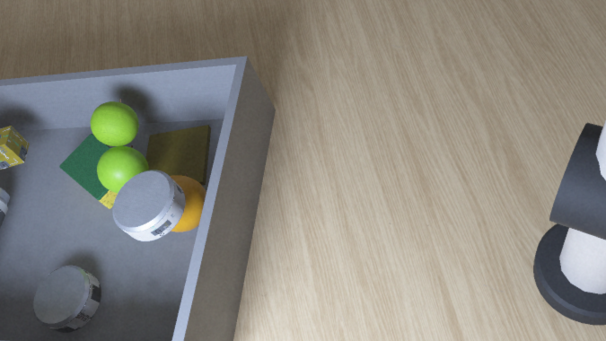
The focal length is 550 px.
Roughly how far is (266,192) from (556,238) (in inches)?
14.39

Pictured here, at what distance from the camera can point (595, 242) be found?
462mm

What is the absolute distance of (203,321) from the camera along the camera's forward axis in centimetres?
59.0

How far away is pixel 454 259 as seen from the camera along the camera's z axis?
638mm

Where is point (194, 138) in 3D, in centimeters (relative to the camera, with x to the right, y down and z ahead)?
(-16.3, -4.8, 82.5)

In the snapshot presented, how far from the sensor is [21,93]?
33.59 inches

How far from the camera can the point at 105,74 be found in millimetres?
789

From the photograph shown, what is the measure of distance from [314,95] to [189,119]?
0.20m

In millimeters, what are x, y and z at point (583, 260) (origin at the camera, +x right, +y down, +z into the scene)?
(256, 83, 503)

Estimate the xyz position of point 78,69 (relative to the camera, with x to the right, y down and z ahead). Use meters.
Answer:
(-0.408, -0.183, 1.003)

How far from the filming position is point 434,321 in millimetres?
609

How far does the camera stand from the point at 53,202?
852 millimetres

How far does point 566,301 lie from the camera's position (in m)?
0.55

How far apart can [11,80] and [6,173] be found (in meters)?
0.17

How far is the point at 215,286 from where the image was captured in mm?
621
